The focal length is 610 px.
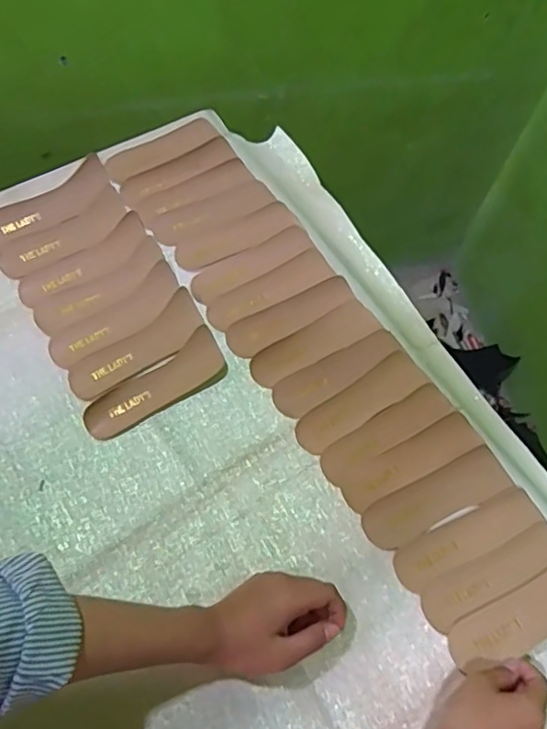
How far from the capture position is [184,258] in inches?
27.09

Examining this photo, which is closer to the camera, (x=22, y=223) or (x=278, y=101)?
(x=22, y=223)

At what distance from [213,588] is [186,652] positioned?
0.09 m

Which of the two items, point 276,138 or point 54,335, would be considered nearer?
point 54,335

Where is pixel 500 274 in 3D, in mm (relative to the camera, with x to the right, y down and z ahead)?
(524, -211, 1377)

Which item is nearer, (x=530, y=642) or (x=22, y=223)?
(x=530, y=642)

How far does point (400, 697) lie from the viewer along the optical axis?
523 millimetres

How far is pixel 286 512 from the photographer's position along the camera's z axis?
0.58 m

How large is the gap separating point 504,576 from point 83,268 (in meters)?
0.53

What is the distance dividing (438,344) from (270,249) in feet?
0.74

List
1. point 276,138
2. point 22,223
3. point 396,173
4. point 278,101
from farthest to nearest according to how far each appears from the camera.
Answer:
point 396,173
point 278,101
point 276,138
point 22,223

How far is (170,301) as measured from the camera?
0.65 meters

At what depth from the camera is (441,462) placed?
1.958 feet

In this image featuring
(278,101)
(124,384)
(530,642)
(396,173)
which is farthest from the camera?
(396,173)

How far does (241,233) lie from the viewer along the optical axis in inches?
27.56

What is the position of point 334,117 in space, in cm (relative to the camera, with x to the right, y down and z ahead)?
(11.0, -44.4, 105.3)

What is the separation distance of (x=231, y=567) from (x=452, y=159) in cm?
96.5

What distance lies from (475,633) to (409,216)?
39.27 inches

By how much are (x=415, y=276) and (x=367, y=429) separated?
1010mm

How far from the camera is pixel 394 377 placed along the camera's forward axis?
0.63 metres

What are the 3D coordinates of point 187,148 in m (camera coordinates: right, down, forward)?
(-0.106, -0.270, 0.734)

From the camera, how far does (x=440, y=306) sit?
1497 mm

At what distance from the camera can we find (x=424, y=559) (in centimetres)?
56.8
